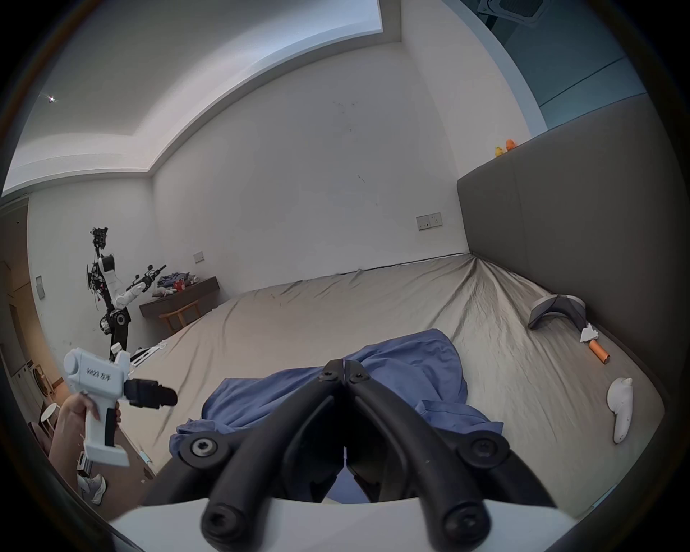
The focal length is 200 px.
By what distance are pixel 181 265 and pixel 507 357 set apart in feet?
9.10

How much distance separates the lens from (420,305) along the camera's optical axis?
70.4 cm

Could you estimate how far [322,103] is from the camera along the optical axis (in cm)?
118.8

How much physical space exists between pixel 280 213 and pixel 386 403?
5.303 feet

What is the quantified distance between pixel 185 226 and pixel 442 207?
2.45 m

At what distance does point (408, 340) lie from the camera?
463 mm

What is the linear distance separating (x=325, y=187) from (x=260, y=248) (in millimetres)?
741

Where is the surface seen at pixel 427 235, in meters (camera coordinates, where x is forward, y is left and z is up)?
(1.323, -0.571, 0.286)

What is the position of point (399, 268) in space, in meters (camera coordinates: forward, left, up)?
(1.283, -0.353, 0.050)

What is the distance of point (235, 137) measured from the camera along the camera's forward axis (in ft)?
4.54

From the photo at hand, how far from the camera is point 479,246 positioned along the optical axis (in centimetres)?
102.4

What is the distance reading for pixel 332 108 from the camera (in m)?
1.19

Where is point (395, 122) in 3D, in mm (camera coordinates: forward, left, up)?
(1142, -352, 1084)

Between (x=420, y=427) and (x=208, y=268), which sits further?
(x=208, y=268)

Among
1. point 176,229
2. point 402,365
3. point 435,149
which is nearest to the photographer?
point 402,365

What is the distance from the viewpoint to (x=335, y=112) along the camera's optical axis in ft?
3.93

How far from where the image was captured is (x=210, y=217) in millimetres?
1644

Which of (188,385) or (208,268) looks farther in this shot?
(208,268)

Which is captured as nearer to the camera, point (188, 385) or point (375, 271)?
point (188, 385)

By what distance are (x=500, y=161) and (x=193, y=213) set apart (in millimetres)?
2448

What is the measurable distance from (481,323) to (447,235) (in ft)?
3.19

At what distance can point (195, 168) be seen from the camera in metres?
1.54

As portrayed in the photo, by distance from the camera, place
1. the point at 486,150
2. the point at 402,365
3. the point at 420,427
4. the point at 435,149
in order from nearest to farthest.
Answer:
the point at 420,427 < the point at 402,365 < the point at 486,150 < the point at 435,149
